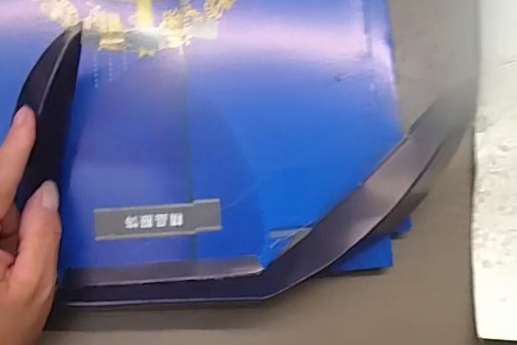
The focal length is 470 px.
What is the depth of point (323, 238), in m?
0.260
